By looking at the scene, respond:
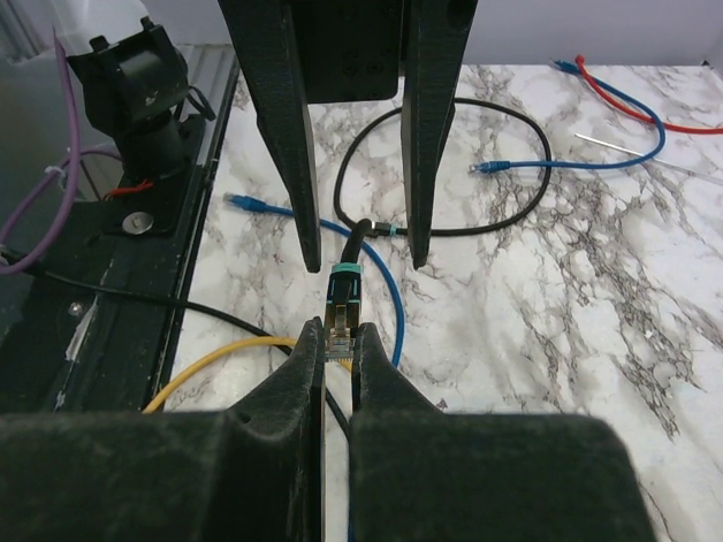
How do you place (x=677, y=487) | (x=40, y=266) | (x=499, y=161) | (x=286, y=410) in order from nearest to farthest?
(x=286, y=410)
(x=677, y=487)
(x=40, y=266)
(x=499, y=161)

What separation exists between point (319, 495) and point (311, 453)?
0.015 metres

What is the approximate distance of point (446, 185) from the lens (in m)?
0.496

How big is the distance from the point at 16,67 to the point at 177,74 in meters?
0.390

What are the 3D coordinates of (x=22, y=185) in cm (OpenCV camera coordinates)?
(-36.2, -9.1, 48.1)

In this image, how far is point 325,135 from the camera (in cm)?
54.9

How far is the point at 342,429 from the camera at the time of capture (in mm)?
38

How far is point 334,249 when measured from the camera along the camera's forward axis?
0.437 meters

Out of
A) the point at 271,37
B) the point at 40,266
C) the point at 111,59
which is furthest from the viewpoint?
the point at 40,266

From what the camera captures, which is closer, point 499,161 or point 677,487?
point 677,487

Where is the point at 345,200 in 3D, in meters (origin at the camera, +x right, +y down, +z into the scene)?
(-0.016, -0.074, 0.478)

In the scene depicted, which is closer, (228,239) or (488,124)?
(228,239)

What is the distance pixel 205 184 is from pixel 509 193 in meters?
0.330

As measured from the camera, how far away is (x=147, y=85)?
391 millimetres

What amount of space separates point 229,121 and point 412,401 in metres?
0.554

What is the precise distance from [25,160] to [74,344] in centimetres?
27.4

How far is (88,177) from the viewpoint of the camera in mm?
491

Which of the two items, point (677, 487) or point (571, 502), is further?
point (677, 487)

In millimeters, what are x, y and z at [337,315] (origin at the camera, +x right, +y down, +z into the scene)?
(-8, 15, 149)

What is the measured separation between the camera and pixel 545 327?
0.385 meters

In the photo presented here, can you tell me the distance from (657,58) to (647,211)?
15.91 inches

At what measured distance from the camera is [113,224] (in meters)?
0.442

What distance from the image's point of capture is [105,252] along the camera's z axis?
0.425 m
